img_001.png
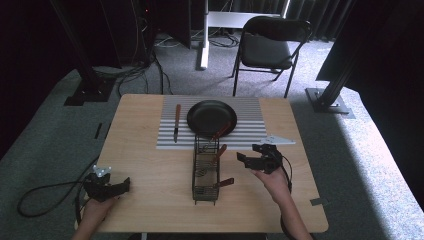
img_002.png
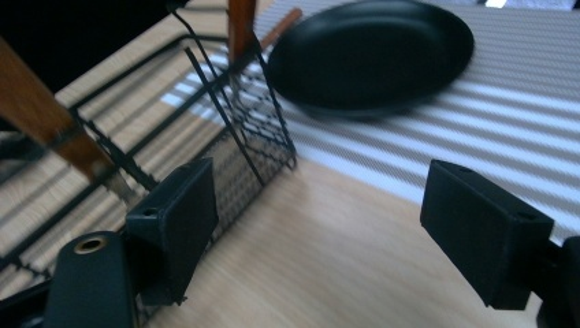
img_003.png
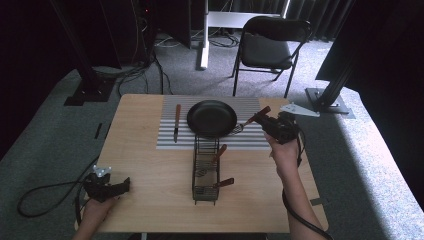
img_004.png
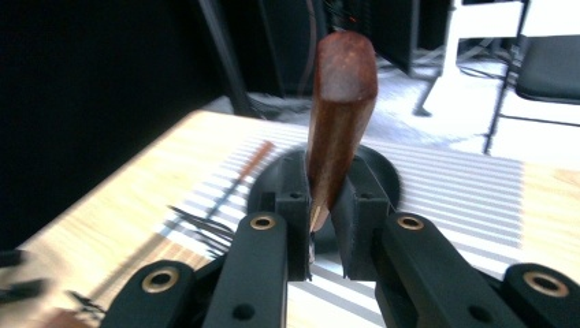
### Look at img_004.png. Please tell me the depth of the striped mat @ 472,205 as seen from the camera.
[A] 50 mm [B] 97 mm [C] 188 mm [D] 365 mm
[D] 365 mm

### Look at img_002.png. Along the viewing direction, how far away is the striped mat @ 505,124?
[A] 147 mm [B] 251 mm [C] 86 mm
[B] 251 mm

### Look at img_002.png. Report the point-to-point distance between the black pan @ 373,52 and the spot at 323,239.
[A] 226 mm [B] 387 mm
[A] 226 mm

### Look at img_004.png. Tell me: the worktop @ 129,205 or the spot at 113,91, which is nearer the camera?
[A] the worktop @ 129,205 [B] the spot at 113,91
[A] the worktop @ 129,205

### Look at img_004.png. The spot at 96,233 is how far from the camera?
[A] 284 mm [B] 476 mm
[B] 476 mm

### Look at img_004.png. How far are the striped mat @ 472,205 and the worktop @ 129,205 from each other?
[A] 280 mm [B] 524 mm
[B] 524 mm

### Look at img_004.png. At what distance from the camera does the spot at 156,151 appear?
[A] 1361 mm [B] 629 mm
[B] 629 mm

